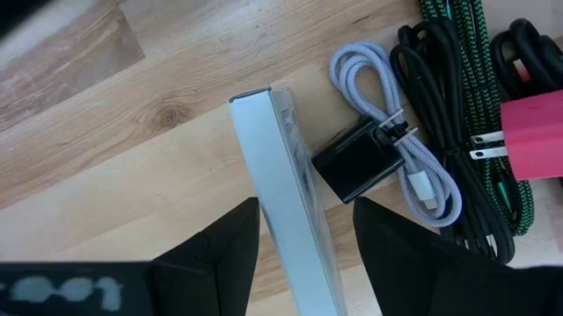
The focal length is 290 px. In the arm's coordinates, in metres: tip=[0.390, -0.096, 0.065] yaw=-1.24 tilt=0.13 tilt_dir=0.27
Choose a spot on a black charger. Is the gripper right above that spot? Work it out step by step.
Black charger: at (356, 162)
Spot straight below the gripper: (309, 210)
Gap right in the picture ≈ 0.028 m
Gap up in the picture ≈ 0.010 m
Picture right, in the arm's axes = (cos(yaw), sin(yaw)) = (cos(-1.24), sin(-1.24)) = (0.325, -0.946)
Picture up, in the arm's axes = (-sin(yaw), cos(yaw)) = (0.946, 0.325)
Move = gap right * picture right + gap up * picture up = 0.028 * (0.325, -0.946) + 0.010 * (0.946, 0.325) = (0.019, -0.023) m
Target = tip + move = (0.390, -0.096) + (0.019, -0.023) = (0.409, -0.119) m
Length of the move = sqrt(0.019^2 + (-0.023)^2) = 0.030 m
Lined up (within 0.02 m)? 0.030 >= 0.02, so no
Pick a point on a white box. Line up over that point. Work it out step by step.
White box: at (286, 193)
Spot straight below the gripper: (309, 210)
Gap right in the picture ≈ -0.009 m
Gap up in the picture ≈ 0.011 m
Picture right, in the arm's axes = (cos(yaw), sin(yaw)) = (cos(-1.24), sin(-1.24)) = (0.325, -0.946)
Picture up, in the arm's axes = (-sin(yaw), cos(yaw)) = (0.946, 0.325)
Move = gap right * picture right + gap up * picture up = -0.009 * (0.325, -0.946) + 0.011 * (0.946, 0.325) = (0.007, 0.012) m
Target = tip + move = (0.390, -0.096) + (0.007, 0.012) = (0.397, -0.084) m
Length of the move = sqrt(0.007^2 + 0.012^2) = 0.014 m
Lined up already (within 0.02 m)? 0.014 < 0.02, so yes
